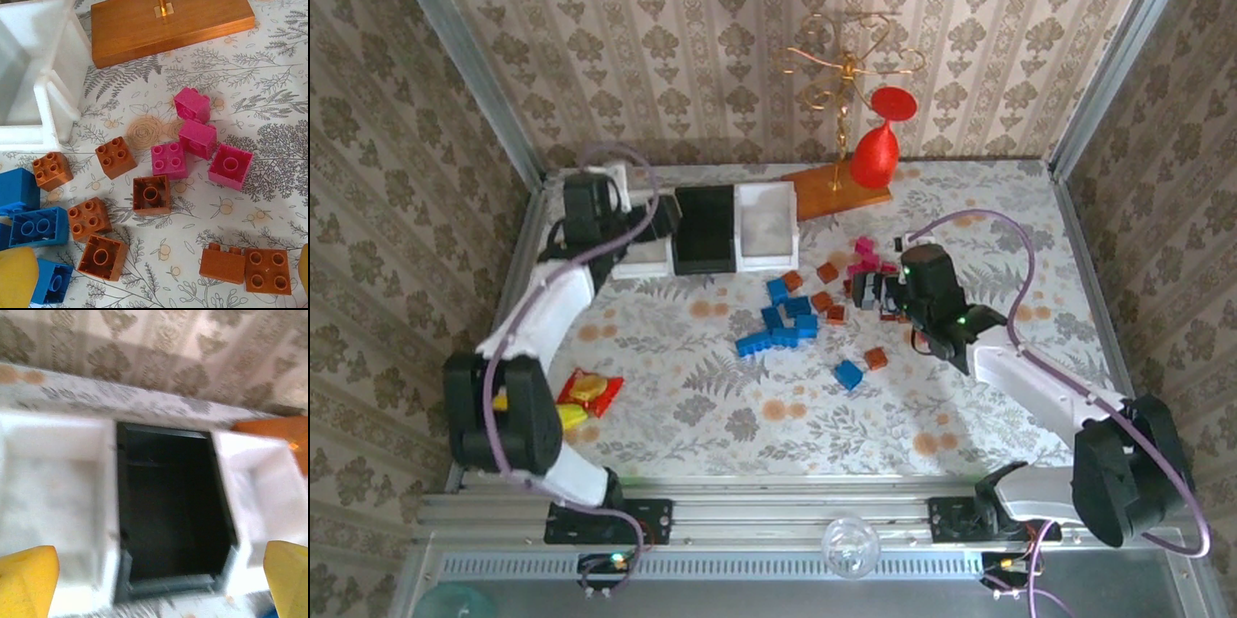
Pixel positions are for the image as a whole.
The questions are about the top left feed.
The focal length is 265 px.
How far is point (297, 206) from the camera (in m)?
0.231
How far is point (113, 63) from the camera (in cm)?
35.1
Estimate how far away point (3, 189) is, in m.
0.259
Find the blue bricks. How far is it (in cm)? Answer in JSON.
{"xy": [38, 226], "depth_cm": 24.6}
